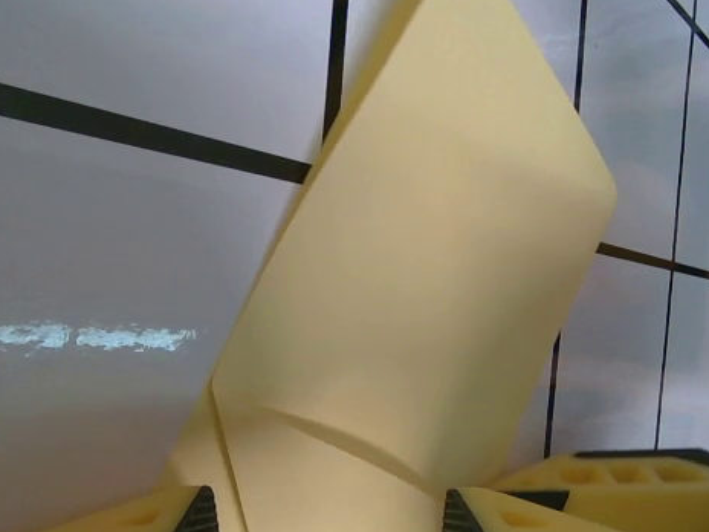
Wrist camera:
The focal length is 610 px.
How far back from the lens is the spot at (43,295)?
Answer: Around 8 centimetres
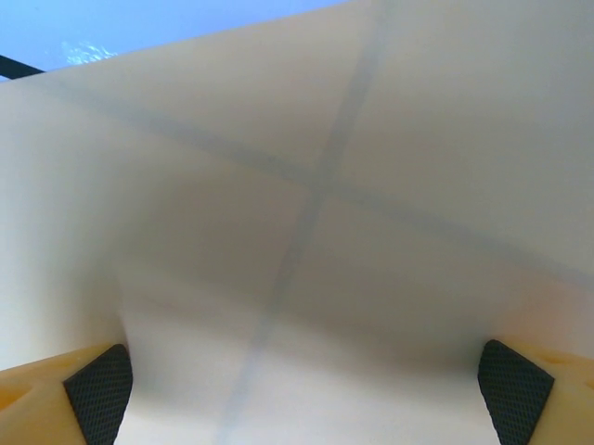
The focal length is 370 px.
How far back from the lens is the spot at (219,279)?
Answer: Around 9 centimetres
